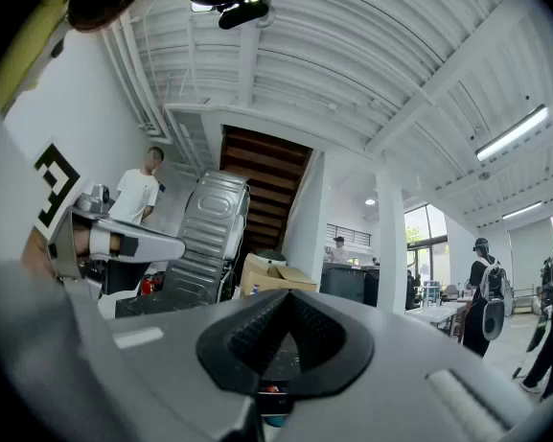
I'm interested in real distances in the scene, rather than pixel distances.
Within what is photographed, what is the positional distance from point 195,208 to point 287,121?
4.325 feet

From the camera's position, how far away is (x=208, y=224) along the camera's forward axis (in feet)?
4.239

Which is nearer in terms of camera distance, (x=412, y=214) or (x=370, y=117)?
(x=370, y=117)

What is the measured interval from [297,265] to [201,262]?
1095 millimetres

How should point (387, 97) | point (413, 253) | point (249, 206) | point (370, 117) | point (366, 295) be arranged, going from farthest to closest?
point (413, 253) → point (249, 206) → point (366, 295) → point (370, 117) → point (387, 97)

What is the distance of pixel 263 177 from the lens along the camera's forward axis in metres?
2.203

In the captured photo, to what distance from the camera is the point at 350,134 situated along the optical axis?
1565mm

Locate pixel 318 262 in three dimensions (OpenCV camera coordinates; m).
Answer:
(0.394, 0.392, 1.305)

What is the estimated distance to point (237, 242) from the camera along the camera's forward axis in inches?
55.87

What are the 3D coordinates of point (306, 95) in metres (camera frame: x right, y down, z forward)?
(0.294, -1.377, 1.268)

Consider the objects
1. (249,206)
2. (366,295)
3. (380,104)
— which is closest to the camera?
(380,104)

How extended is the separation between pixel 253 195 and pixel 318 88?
5.672 feet

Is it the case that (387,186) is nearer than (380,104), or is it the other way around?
(380,104)

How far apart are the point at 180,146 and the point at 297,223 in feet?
7.749

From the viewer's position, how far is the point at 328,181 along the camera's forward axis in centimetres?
157.9

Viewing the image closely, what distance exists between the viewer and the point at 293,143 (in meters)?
1.923

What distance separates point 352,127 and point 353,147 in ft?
0.876

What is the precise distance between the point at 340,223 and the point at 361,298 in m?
5.753

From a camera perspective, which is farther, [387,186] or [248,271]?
[387,186]

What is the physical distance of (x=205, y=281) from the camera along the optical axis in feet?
3.820

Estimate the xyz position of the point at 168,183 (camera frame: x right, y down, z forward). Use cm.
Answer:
(-239.0, -80.4, 279.4)

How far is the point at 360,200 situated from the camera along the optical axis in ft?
21.855

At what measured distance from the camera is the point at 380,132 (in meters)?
1.325
